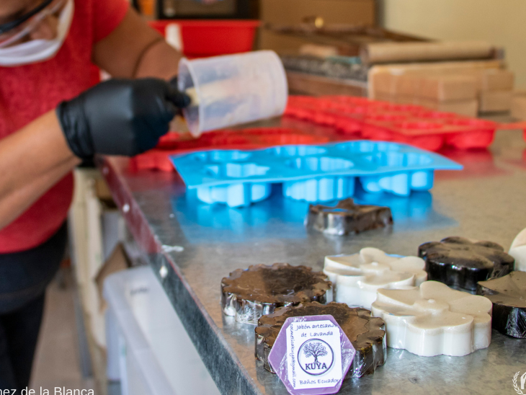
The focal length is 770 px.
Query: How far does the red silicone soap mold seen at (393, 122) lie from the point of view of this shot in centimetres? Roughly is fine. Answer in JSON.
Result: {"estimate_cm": 97}
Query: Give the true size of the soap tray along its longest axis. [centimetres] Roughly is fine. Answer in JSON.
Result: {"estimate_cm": 27}
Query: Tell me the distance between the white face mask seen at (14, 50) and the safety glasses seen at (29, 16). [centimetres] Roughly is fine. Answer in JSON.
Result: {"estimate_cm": 5}
